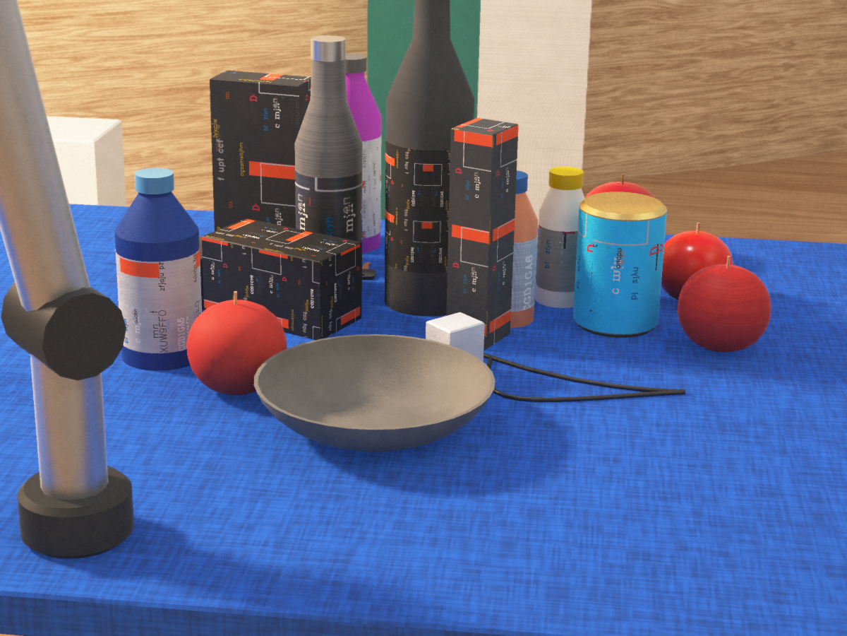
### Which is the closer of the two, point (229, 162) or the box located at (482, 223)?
the box located at (482, 223)

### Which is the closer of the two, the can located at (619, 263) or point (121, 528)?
point (121, 528)

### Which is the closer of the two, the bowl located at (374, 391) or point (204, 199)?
the bowl located at (374, 391)

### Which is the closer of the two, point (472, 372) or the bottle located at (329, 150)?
point (472, 372)

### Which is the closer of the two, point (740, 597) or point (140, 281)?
point (740, 597)

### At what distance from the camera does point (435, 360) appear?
about 1.181 m

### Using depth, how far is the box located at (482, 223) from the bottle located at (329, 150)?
about 0.172 m

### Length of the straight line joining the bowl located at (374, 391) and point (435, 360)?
about 0.053 m

